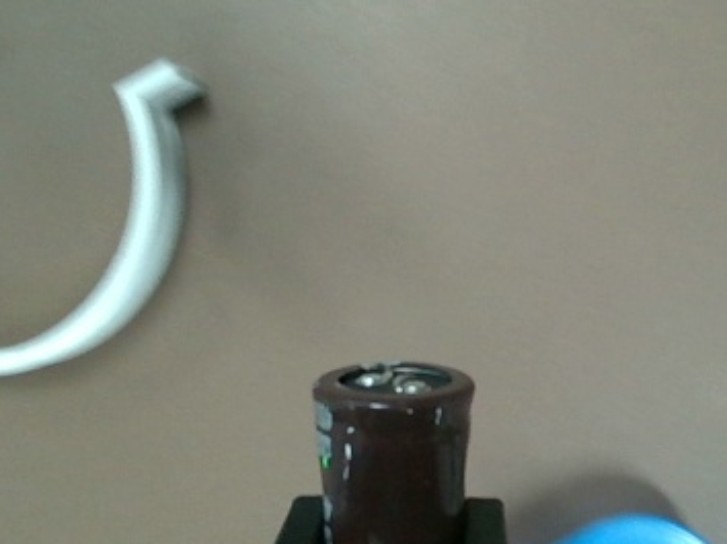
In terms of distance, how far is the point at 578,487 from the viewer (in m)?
0.33

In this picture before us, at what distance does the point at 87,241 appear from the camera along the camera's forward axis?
1.199ft

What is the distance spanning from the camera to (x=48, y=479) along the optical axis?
1.214 feet

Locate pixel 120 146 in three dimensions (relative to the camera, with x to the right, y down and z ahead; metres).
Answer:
(-0.106, -0.055, 0.363)

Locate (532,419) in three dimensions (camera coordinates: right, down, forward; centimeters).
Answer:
(7.2, 6.3, 33.1)

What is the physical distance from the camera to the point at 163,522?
36.1 cm

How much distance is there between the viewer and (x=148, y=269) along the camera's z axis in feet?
1.14

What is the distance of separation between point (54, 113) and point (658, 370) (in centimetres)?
28.6

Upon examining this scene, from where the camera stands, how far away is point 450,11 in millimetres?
336

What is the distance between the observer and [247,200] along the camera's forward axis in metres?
0.35

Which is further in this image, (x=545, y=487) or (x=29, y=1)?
(x=29, y=1)

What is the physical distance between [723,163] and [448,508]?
0.24 meters

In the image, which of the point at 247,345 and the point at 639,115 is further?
the point at 247,345

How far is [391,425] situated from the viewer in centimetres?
13.1

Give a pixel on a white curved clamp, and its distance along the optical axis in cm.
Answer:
[132, 278], 33.9 cm

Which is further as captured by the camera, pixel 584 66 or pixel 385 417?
pixel 584 66

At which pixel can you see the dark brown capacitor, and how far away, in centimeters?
(393, 469), 13.2 centimeters

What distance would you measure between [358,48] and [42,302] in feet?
0.59

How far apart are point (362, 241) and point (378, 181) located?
0.087ft
